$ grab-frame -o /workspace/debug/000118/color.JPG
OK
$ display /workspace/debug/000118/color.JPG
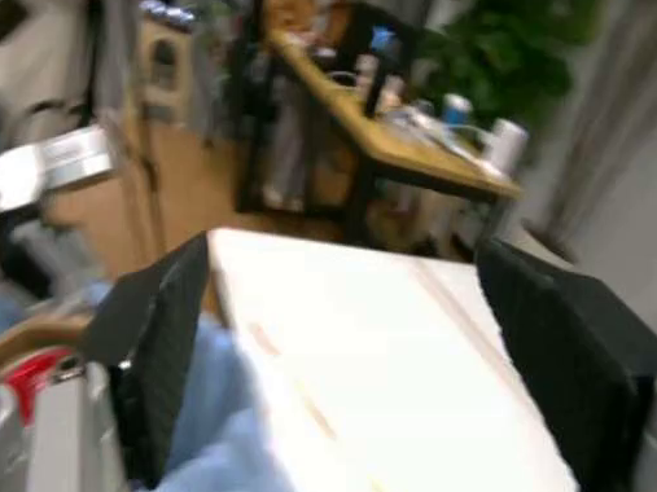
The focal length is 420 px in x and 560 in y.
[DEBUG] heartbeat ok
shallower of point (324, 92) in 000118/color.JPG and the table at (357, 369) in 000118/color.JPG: The table at (357, 369) in 000118/color.JPG
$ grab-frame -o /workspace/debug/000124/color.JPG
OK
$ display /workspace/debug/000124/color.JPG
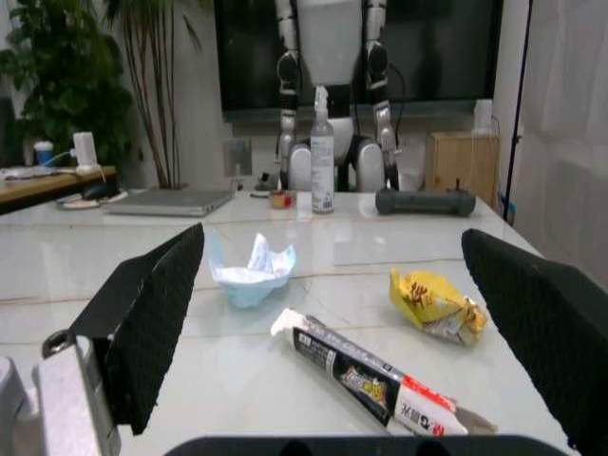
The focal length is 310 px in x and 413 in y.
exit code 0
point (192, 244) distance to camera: 0.11 m
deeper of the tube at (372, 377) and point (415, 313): Point (415, 313)
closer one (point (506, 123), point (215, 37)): Point (506, 123)
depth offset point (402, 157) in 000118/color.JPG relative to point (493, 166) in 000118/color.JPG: -0.35 m
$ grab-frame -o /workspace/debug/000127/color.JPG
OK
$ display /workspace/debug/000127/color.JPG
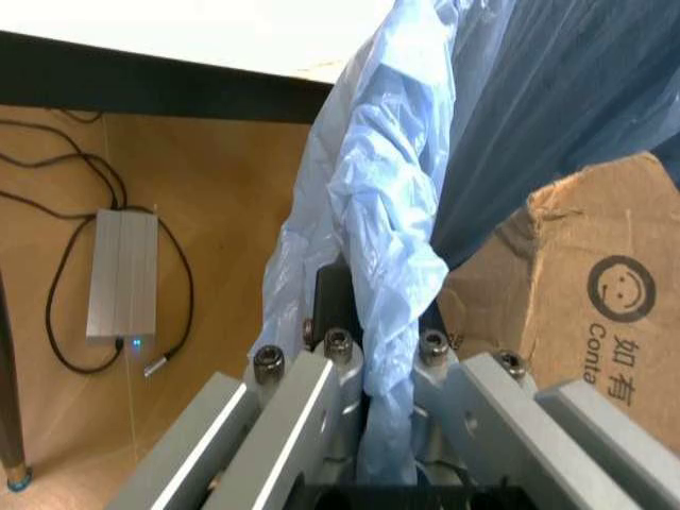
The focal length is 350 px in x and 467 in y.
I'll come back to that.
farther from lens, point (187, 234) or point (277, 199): Point (277, 199)
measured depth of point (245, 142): 1.17 m
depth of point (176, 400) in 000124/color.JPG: 0.28 m
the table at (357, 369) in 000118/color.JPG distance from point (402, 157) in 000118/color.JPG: 0.93 m
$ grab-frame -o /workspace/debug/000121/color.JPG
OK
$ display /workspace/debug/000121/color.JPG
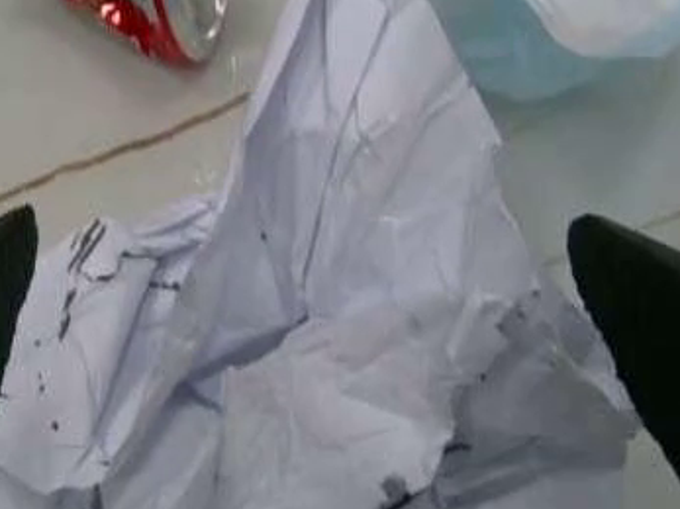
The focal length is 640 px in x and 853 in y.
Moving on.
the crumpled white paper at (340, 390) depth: 0.13 m
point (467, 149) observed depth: 0.14 m
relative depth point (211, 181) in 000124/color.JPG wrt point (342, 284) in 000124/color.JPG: 2.31 m
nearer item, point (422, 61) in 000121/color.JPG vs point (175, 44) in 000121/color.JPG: Point (422, 61) in 000121/color.JPG
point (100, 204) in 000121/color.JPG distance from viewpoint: 0.23 m
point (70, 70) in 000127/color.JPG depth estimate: 0.17 m
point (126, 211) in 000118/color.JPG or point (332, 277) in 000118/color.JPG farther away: Point (126, 211) in 000118/color.JPG
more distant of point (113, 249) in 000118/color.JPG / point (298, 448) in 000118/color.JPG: Point (113, 249) in 000118/color.JPG
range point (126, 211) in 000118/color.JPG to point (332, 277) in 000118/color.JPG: 1.53 m
